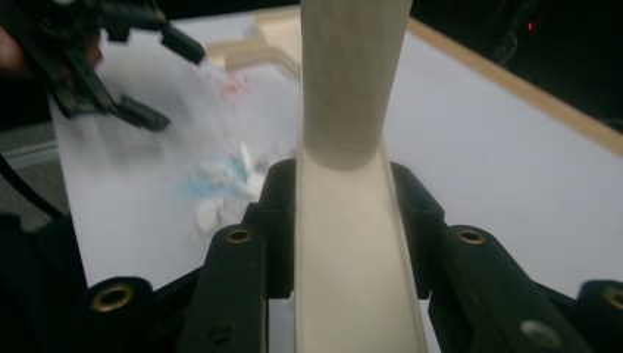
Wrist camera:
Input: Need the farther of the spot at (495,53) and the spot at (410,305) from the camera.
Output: spot at (495,53)
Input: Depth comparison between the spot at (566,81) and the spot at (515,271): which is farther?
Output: spot at (566,81)
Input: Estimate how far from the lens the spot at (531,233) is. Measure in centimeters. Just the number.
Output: 26.3
